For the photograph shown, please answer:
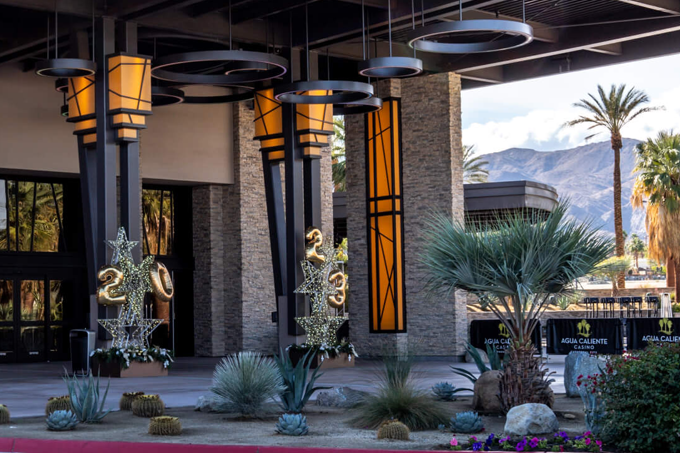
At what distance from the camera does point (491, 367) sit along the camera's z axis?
57.7 feet

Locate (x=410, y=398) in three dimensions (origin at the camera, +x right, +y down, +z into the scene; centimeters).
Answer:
(90, 223, 1561)

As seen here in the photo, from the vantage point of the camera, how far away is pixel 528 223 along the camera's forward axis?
17.0m

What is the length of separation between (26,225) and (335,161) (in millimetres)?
29584

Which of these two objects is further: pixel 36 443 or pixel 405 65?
pixel 405 65

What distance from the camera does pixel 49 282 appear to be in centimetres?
3789

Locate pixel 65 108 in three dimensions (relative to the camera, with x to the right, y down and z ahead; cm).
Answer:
(-649, -279, 2793)

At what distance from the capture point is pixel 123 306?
25.9 metres

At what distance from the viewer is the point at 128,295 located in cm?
2578

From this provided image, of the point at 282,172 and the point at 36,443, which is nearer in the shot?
the point at 36,443

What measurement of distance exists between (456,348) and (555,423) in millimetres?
19680

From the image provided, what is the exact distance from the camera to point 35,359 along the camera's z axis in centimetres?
3706

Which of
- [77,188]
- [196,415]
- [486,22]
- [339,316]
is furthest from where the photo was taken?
[77,188]

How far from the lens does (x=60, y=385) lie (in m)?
24.7

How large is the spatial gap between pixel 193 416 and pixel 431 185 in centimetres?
1787

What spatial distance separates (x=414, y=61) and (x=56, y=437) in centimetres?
1355

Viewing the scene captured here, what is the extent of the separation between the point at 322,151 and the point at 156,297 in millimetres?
6682

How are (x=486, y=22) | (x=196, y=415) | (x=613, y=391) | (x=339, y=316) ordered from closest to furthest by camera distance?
1. (x=613, y=391)
2. (x=196, y=415)
3. (x=486, y=22)
4. (x=339, y=316)

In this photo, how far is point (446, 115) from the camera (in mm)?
34475

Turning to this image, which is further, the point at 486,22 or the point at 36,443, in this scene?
the point at 486,22

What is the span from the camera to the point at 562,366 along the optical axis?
92.6 feet

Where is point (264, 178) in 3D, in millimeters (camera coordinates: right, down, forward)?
(-2109, -1348, 33214)

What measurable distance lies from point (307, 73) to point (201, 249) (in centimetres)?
857
